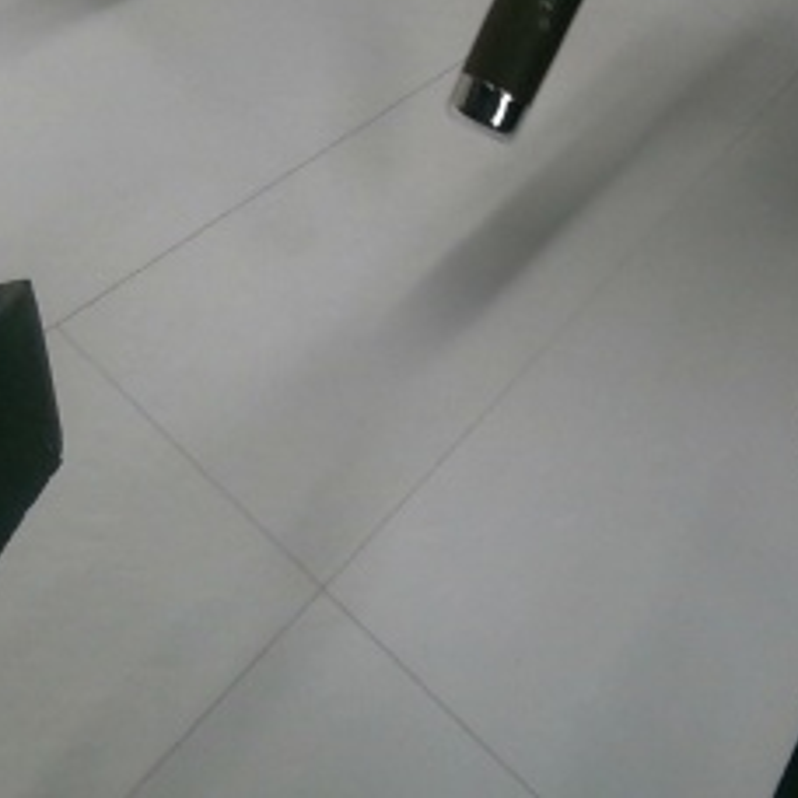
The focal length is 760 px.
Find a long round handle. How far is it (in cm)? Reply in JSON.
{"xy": [526, 40], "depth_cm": 14.2}
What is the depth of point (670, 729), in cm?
17.7
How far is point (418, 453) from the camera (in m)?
0.196
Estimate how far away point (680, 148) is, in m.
0.279
